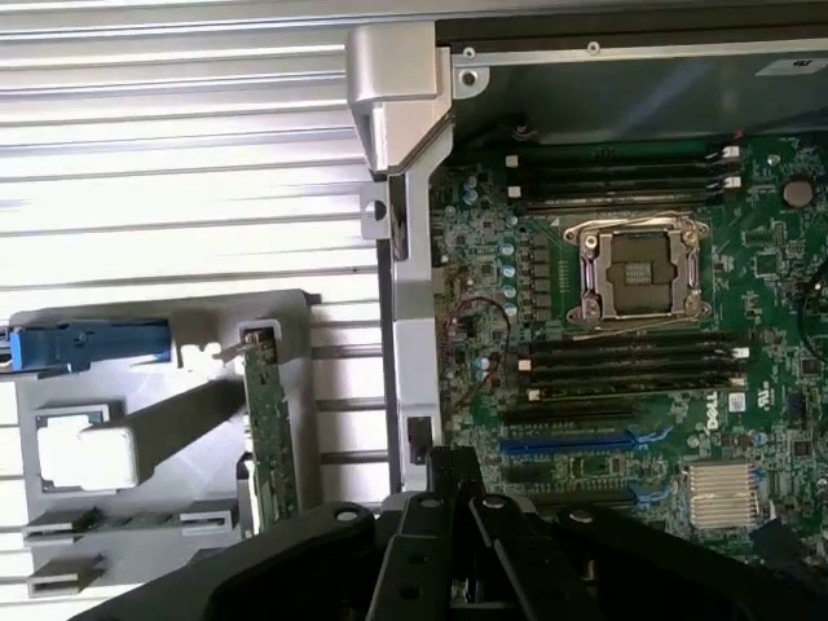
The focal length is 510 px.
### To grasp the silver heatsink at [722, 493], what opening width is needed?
44 millimeters.

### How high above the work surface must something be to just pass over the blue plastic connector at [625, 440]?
24 millimeters.

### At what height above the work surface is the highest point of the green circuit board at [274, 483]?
73 millimeters.

